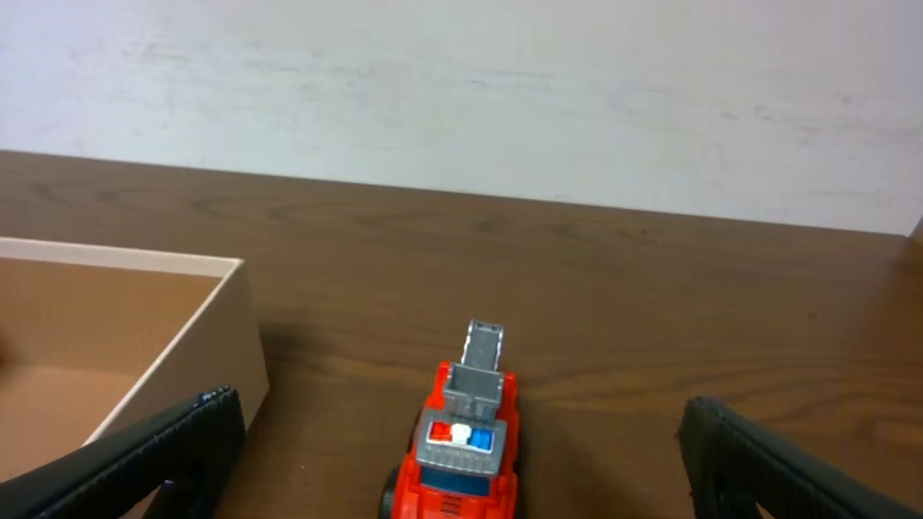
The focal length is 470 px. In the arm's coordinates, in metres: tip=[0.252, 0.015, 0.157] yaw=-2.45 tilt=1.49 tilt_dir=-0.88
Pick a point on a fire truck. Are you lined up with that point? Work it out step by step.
Fire truck: pixel (462, 441)
Where the gripper would land if lowered vertically: below the picture
Offset right in the picture: about 0.003 m
Offset up in the picture: about 0.076 m
Picture right, in the arm's axes = (cos(yaw), sin(yaw)) = (cos(-2.45), sin(-2.45)) = (-0.770, -0.638)
Picture up, in the arm's axes = (-sin(yaw), cos(yaw)) = (0.638, -0.770)
Move = offset right * picture right + offset up * picture up = 0.003 * (-0.770, -0.638) + 0.076 * (0.638, -0.770) = (0.046, -0.060) m
Goal = tip + move = (0.252, 0.015) + (0.046, -0.060) = (0.298, -0.045) m
Distance to move = sqrt(0.046^2 + (-0.060)^2) = 0.076 m
Lined up (within 0.02 m)? 0.076 >= 0.02, so no
